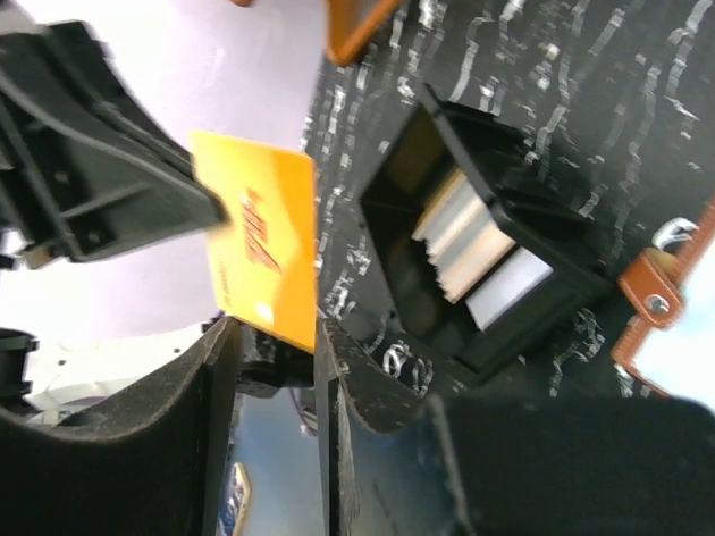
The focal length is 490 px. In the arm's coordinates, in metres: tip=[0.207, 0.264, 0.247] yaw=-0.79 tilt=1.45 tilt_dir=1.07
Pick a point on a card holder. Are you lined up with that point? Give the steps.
Card holder: pixel (694, 349)
Where the gripper would land if lowered straight down: (701, 370)
Gap right in the picture ≈ 0.000 m
Gap up in the picture ≈ 0.010 m
Picture right, in the arm's axes = (cos(yaw), sin(yaw)) = (cos(-0.79), sin(-0.79)) = (0.704, -0.710)
Picture up, in the arm's axes = (-sin(yaw), cos(yaw)) = (0.710, 0.704)
Move = gap right × picture right + gap up × picture up = 0.000 × (0.704, -0.710) + 0.010 × (0.710, 0.704) = (0.007, 0.007) m
Goal = tip + move = (0.207, 0.264) + (0.007, 0.007) = (0.214, 0.271) m
Length of the move = √(0.007² + 0.007²) = 0.010 m
Lined up (within 0.02 m)? 0.010 < 0.02, so yes
